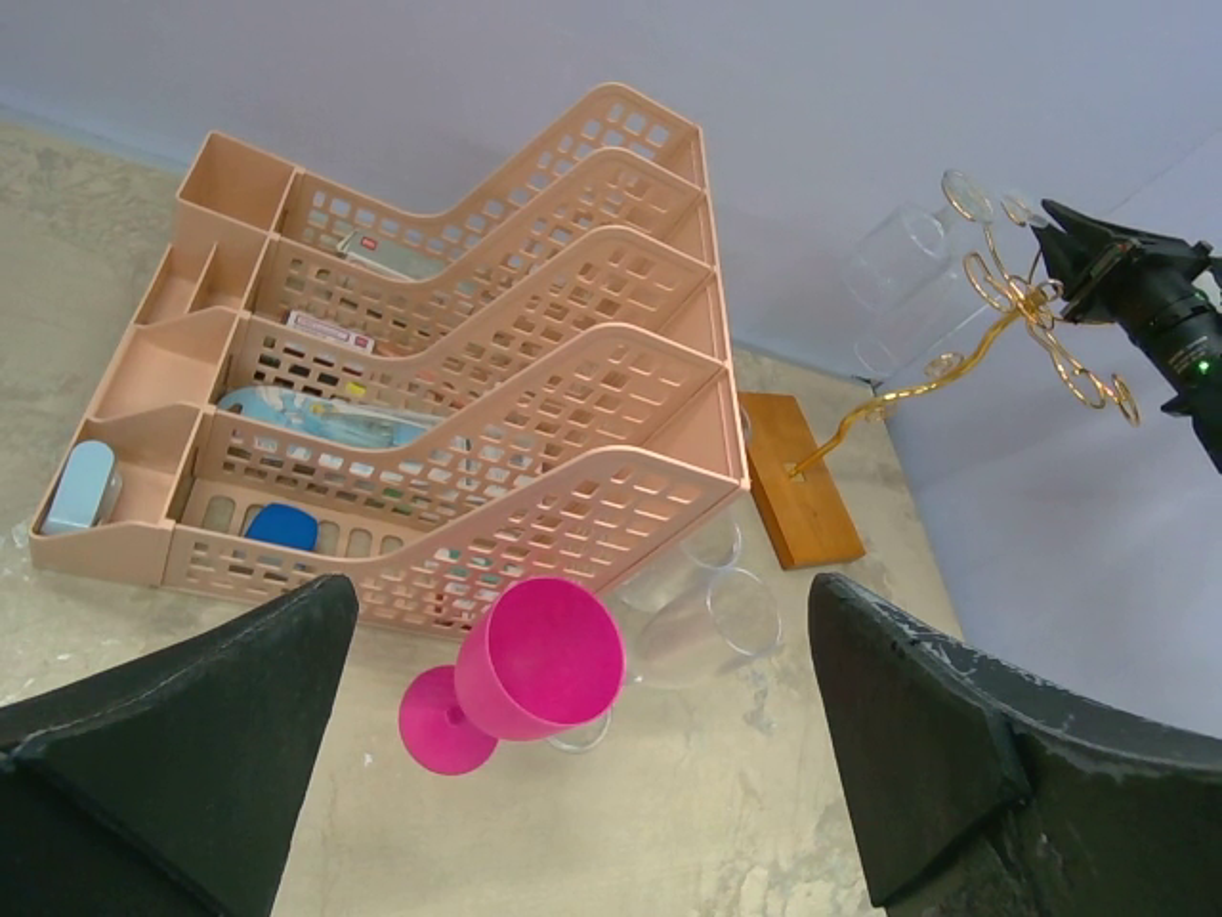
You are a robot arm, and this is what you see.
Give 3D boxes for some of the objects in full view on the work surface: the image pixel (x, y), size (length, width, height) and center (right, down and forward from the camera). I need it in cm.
pink plastic goblet: [548, 658]; [8.2, 8.1, 16.6]; [-6.9, 14.4, 45.9] cm

